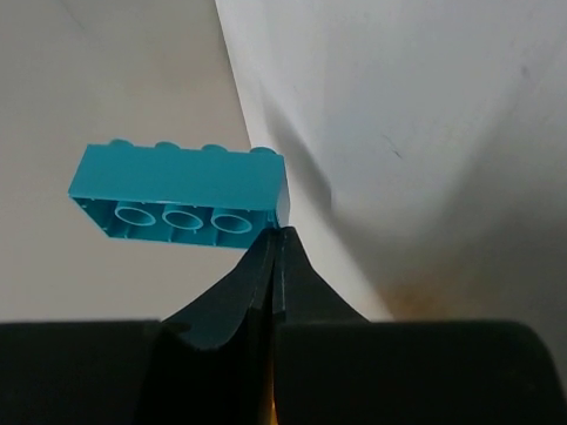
[request] Compute the real length of the cyan-teal lego at (211, 196).
[reply] It measures roughly 62 millimetres.
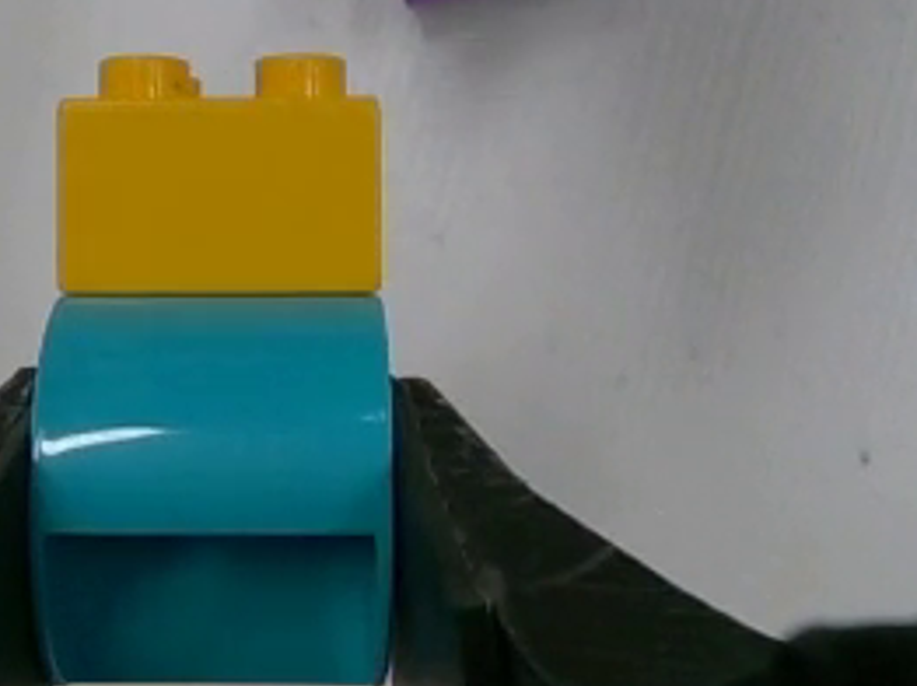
[request] Compute the real length of the yellow brick at (197, 190).
[reply] It measures roughly 31 millimetres.
